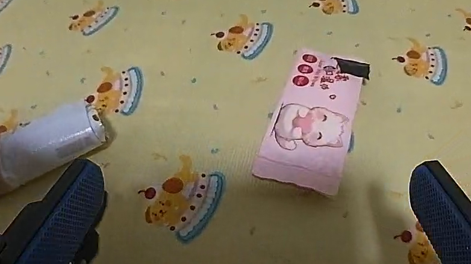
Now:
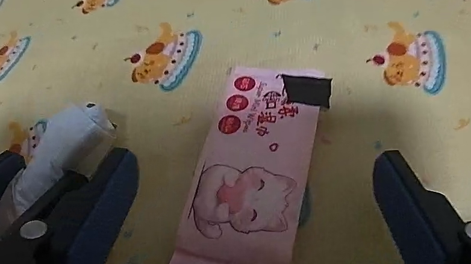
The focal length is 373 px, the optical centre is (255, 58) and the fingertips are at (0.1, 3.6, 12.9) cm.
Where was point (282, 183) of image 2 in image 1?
[339, 118]
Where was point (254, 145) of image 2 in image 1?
[319, 94]
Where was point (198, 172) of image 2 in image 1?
[278, 108]
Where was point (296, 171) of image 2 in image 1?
[348, 112]
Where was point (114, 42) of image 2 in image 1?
[201, 21]
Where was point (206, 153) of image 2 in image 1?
[284, 96]
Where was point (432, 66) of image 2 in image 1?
[437, 68]
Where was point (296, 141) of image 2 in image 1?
[348, 95]
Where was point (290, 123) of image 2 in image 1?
[343, 84]
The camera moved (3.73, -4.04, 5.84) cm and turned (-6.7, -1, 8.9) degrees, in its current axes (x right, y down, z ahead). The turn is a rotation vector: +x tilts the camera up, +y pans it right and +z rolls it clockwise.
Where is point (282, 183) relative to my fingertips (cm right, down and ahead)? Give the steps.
Match in image 1: (339, 118)
Lens distortion: small
With the camera's turn undone = (339, 118) rotated by (6.7, 1, -8.9) degrees = (350, 60)
Disparity in y = 60 − 183 = -123 px
Pixels from centre = 60 − 58 = 2 px
Depth = (focal length × move down − pixels from centre × move ahead) ÷ disparity = (373 × (-4.04) − 2 × 5.84) ÷ (-123) = (-1506.92 − 11.68) ÷ (-123) = -1518.6 ÷ (-123) = 12.3 cm
Right of the camera = (x − centre x) × depth ÷ focal length = (282 − 255) × 12.3 ÷ 373 = 0.9 cm
Down from the camera = (y − centre y) × depth ÷ focal length = (183 − 58) × 12.3 ÷ 373 = 4.1 cm
Offset = (right, down, depth) − fingertips = (0.9, 4.1, 12.3) − (0.1, 3.6, 12.9) = (0.8, 0.5, -0.6) cm
Between the fingers? yes
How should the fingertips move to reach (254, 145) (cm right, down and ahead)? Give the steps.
Match in image 1: (319, 94)
Lens distortion: small
With the camera's turn undone = (319, 94) rotated by (6.7, 1, -8.9) degrees = (327, 40)
Disparity in y = 40 − 145 = -105 px
Pixels from centre = 40 − 58 = -18 px
Depth = (focal length × move down − pixels from centre × move ahead) ÷ disparity = (373 × (-4.04) − (-18) × 5.84) ÷ (-105) = (-1506.92 − (-105.12)) ÷ (-105) = -1401.8 ÷ (-105) = 13.4 cm
Right of the camera = (x − centre x) × depth ÷ focal length = (254 − 255) × 13.4 ÷ 373 = 0.0 cm
Down from the camera = (y − centre y) × depth ÷ focal length = (145 − 58) × 13.4 ÷ 373 = 3.1 cm
Offset = (right, down, depth) − fingertips = (0.0, 3.1, 13.4) − (0.1, 3.6, 12.9) = (-0.1, -0.5, 0.5) cm
Between the fingers? yes
